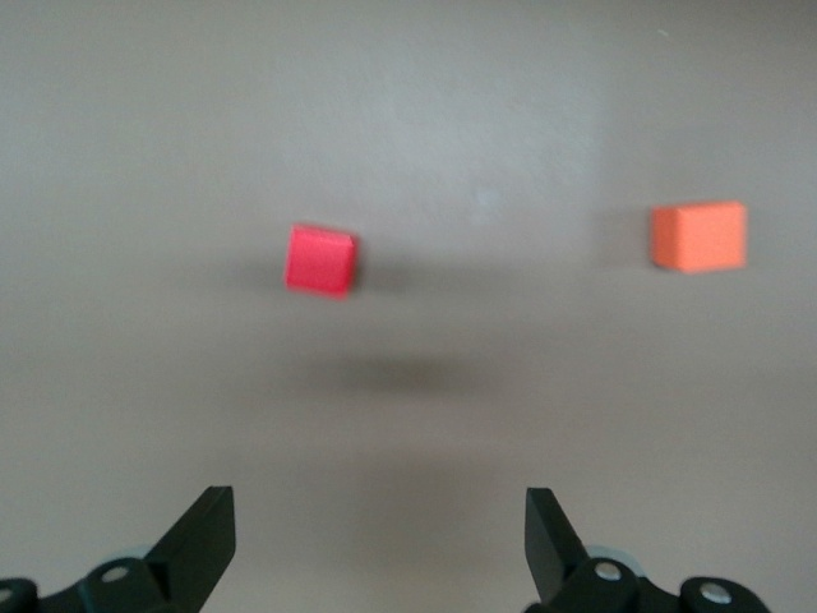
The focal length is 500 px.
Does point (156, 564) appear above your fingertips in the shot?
Nope.
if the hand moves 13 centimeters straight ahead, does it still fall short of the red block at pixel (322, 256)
Yep
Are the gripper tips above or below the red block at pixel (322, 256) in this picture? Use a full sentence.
In the picture, the gripper tips are below the red block at pixel (322, 256).
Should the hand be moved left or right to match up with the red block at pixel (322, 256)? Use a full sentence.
With respect to the fingers, the red block at pixel (322, 256) is located on the left.
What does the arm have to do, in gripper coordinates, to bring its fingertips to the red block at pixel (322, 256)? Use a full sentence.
The TCP reaches the red block at pixel (322, 256) after a tool-frame translation of 6.2 centimeters to the left, 8.6 centimeters up and 23.7 centimeters forward.
